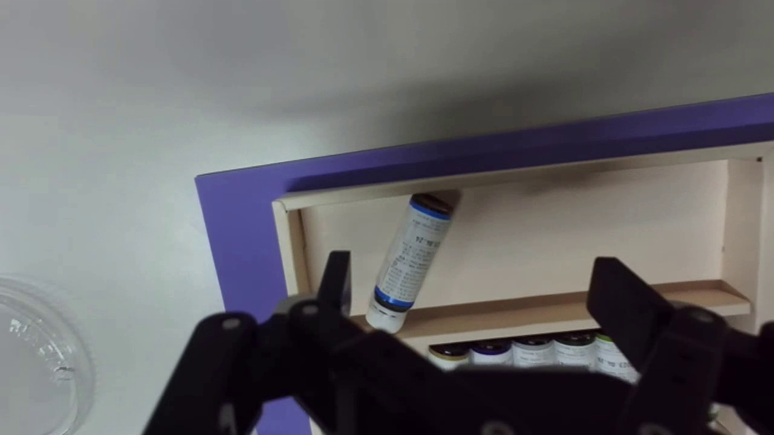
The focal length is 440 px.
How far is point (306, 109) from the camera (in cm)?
24.7
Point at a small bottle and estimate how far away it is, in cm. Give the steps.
Location: (533, 348)
Endpoints: (513, 353), (553, 349)
Size in the image = √((553 - 513)² + (353 - 349)²) = 40 px
Actual size ≈ 2.3 cm
Depth = focal length × actual size / size in the image = 440 × 2.3 / 40 = 25.3 cm
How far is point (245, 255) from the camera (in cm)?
26.5
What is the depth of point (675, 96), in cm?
24.7
